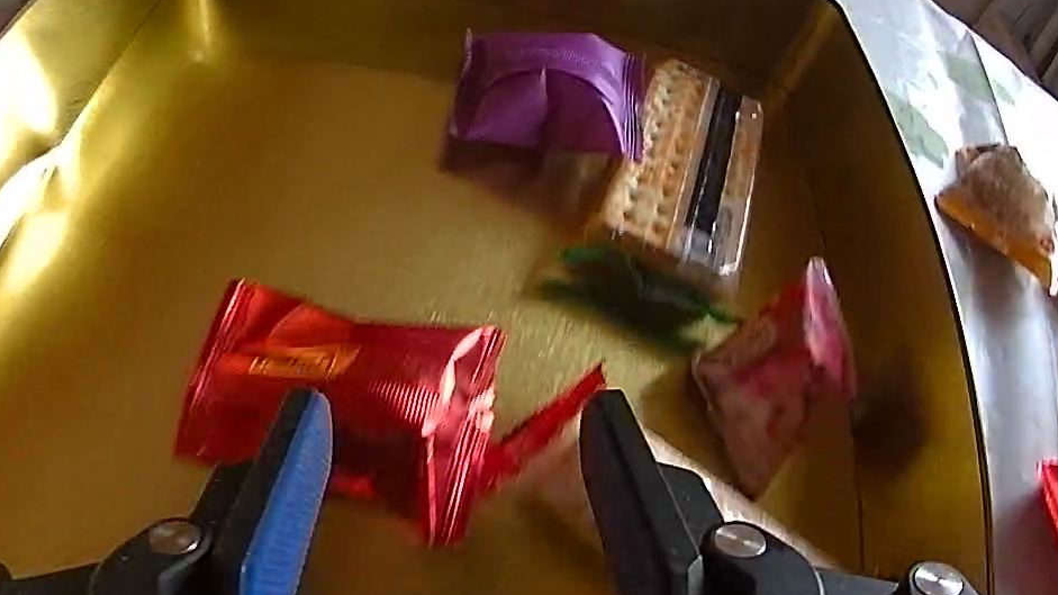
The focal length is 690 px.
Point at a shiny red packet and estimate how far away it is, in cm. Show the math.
Pixel: (410, 390)
Endpoints: (356, 498), (417, 324)
Size in pixels = sqrt((417 - 356)^2 + (498 - 324)^2) = 184 px
Physical size ≈ 4.3 cm
Distance from the camera = focal length * physical size / size in pixels = 690 * 4.3 / 184 = 16.1 cm
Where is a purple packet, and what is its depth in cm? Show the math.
Pixel: (535, 91)
Endpoints: (457, 82), (641, 98)
Size in pixels = sqrt((641 - 457)^2 + (98 - 82)^2) = 185 px
Physical size ≈ 6.1 cm
Distance from the camera = focal length * physical size / size in pixels = 690 * 6.1 / 185 = 22.8 cm
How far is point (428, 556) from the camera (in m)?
0.150
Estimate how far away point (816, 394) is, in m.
0.164
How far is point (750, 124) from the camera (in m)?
0.231
